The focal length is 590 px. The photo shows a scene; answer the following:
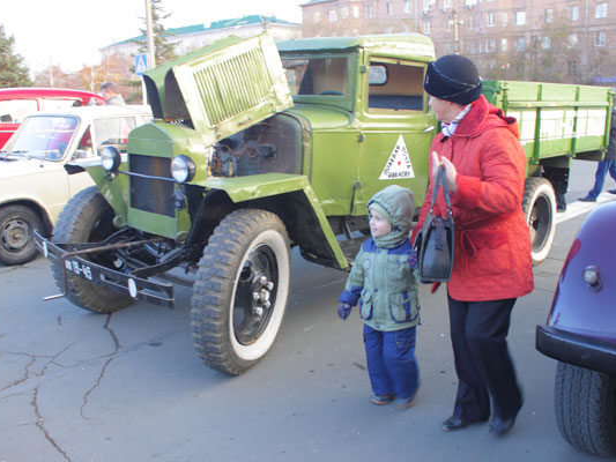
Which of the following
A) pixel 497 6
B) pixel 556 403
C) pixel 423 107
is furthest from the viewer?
pixel 497 6

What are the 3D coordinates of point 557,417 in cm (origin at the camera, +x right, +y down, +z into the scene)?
(115, 86, 267)

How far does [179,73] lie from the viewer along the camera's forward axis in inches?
157

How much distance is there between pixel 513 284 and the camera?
2.65 meters

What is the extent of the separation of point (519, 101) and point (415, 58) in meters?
1.06

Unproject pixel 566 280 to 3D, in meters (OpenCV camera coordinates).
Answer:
(1.07, 0.20, 2.39)

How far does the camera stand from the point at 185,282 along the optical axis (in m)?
4.15

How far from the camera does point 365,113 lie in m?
4.69

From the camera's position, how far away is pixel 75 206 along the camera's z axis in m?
4.68

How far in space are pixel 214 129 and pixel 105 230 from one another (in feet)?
4.82

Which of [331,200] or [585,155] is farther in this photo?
[585,155]

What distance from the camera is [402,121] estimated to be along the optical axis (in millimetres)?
4925

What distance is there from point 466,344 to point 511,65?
5378 cm

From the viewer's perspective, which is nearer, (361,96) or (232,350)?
(232,350)

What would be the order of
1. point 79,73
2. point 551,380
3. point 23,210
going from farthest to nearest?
point 79,73 > point 23,210 > point 551,380

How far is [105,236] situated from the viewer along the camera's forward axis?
4951 millimetres

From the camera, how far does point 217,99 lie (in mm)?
4199

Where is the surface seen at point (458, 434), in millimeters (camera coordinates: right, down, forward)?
(766, 1039, 2970)

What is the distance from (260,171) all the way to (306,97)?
85 cm

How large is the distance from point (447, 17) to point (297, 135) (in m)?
60.4

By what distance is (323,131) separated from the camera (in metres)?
4.40

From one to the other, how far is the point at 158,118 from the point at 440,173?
2608mm
